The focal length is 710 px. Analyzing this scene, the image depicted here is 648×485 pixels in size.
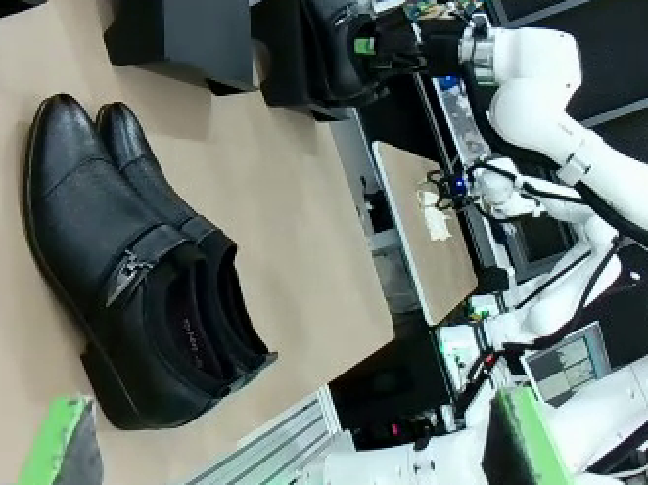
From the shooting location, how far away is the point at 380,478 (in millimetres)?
1077

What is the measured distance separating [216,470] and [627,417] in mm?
581

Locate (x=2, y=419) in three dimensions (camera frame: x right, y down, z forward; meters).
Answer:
(-0.205, 0.116, 0.416)

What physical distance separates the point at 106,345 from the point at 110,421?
0.071 m

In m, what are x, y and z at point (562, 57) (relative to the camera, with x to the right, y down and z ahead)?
(0.348, -0.265, 0.968)

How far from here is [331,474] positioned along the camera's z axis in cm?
110.2

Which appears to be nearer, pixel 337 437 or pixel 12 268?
pixel 12 268

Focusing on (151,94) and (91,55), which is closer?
(91,55)

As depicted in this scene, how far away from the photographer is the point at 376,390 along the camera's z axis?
2.173 meters

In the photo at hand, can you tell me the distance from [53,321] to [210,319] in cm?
11.9

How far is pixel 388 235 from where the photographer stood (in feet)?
7.141

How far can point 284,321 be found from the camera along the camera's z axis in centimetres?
87.2

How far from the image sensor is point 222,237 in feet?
1.889

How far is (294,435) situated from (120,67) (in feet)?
2.114

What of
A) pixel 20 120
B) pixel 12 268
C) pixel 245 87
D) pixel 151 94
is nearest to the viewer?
pixel 12 268

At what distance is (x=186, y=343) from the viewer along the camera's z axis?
0.517m

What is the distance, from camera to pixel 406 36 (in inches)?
41.10

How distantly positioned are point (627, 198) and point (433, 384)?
1264 mm

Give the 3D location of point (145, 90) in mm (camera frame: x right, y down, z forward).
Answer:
(-190, -161, 729)

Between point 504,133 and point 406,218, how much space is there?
1192 millimetres

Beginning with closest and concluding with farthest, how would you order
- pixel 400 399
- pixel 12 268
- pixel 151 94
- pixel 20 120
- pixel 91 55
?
pixel 12 268, pixel 20 120, pixel 91 55, pixel 151 94, pixel 400 399

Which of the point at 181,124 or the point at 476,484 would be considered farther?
the point at 476,484

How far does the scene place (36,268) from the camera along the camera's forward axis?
49.2 centimetres
